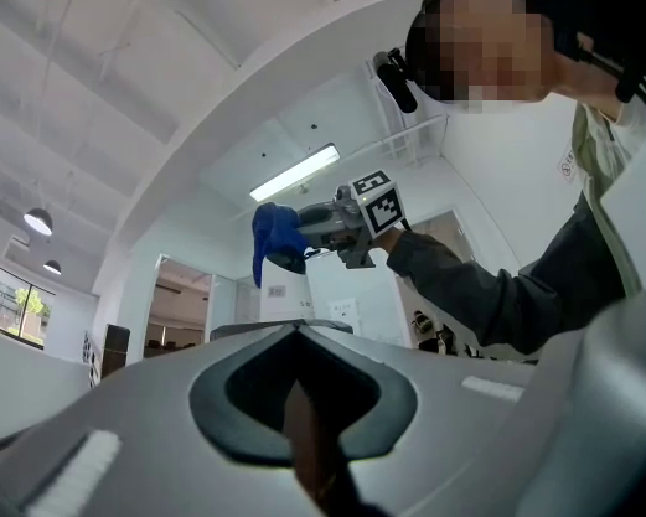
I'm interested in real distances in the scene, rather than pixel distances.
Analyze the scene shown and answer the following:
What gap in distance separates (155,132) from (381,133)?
3.134 meters

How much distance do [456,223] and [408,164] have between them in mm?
1237

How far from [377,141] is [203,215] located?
9.998 ft

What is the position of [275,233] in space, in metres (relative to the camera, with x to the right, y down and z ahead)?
(-0.065, -0.034, 0.249)

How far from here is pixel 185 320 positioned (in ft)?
11.051

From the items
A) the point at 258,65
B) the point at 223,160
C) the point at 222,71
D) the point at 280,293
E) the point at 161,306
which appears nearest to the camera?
the point at 280,293

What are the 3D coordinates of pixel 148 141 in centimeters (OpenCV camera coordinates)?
(-211.9, -140.3, 142.9)

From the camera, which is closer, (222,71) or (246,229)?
(222,71)

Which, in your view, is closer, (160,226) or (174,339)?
(160,226)

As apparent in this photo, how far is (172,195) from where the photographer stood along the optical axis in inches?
40.82

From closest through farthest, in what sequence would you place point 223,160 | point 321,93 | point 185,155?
1. point 185,155
2. point 321,93
3. point 223,160

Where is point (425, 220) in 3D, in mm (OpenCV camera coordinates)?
(1415, -496, 2406)

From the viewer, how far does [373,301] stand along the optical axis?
243.9cm

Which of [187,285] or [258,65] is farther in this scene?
[187,285]

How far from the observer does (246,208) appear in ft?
11.412

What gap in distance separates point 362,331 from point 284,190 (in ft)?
6.969

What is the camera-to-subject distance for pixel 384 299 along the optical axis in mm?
2400

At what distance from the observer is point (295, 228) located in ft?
0.896

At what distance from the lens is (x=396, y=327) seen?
225.3 cm

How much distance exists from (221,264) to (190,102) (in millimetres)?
2582

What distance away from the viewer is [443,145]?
228.9 cm

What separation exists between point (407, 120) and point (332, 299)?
8.749 feet

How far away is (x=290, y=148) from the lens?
2.498 meters
